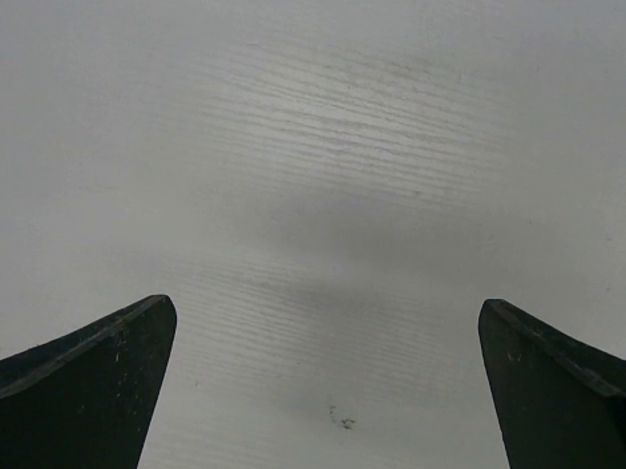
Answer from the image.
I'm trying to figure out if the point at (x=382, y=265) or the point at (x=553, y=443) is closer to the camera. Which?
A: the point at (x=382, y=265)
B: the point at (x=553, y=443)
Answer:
B
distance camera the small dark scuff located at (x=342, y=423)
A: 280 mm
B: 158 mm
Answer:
A
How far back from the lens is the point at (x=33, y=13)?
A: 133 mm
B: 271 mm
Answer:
B
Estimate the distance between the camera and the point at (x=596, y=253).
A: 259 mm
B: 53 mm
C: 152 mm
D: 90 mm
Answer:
A
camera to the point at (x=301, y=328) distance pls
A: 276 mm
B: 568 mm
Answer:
A
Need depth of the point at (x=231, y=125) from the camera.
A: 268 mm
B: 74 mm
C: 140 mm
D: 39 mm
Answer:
A
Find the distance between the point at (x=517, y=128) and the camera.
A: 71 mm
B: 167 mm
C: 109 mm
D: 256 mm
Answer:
D
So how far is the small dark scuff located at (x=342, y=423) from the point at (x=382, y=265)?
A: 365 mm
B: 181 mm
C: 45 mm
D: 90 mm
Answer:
D
